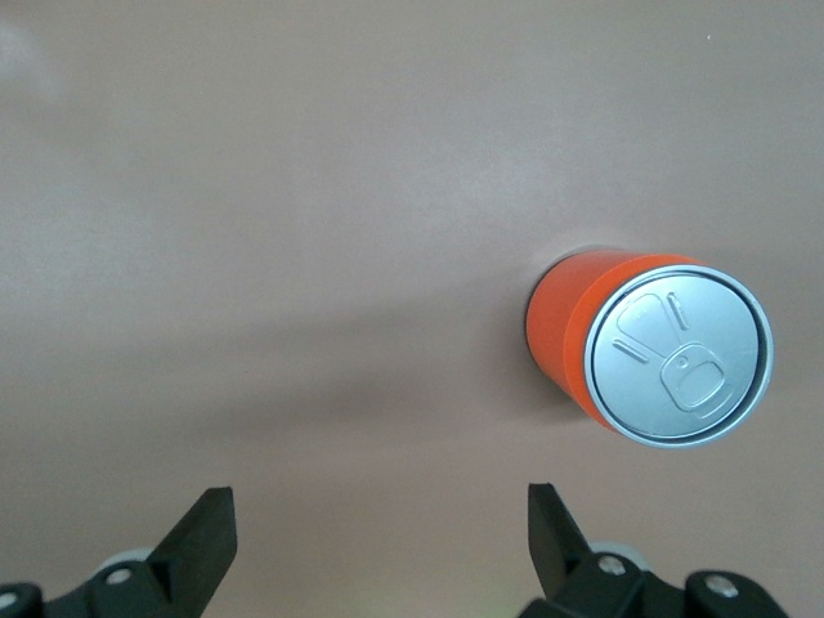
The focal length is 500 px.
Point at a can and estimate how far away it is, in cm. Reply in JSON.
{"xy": [653, 340], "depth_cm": 43.3}
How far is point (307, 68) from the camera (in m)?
0.592
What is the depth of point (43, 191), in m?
0.616
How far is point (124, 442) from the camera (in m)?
0.666
